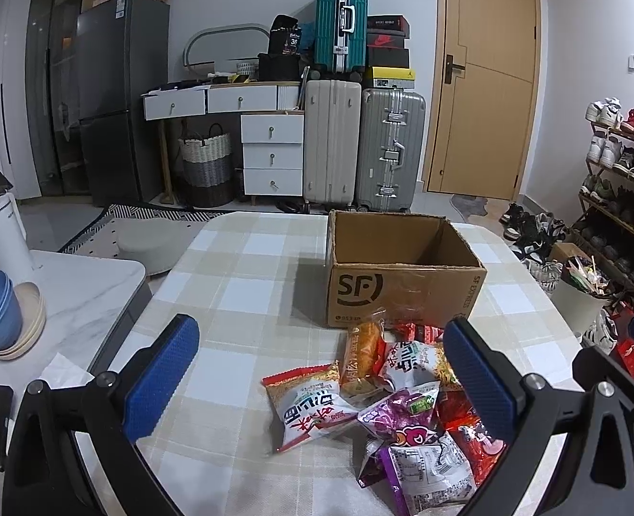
[request] Could you check which is nearer to the camera, point (532, 420) or point (186, 118)?
[reply] point (532, 420)
[request] Give the depth of point (155, 79) relative to the camera. Answer in m. Number only.
[reply] 1.73
[request] Distance of point (486, 211) from the lens in m? Number only.
[reply] 2.30
[request] From this vantage point, how far off is point (140, 55) in m? Number only.
[reply] 1.49
[request] Can you tell if point (368, 321) is closer to the camera than point (267, 167)?
[reply] Yes.
[request] what's the real distance point (267, 167) to point (486, 211)
Answer in m. Number only.
[reply] 1.92
[request] What's the 3D distance point (532, 420) to point (140, 55) in m? Number only.
[reply] 2.51
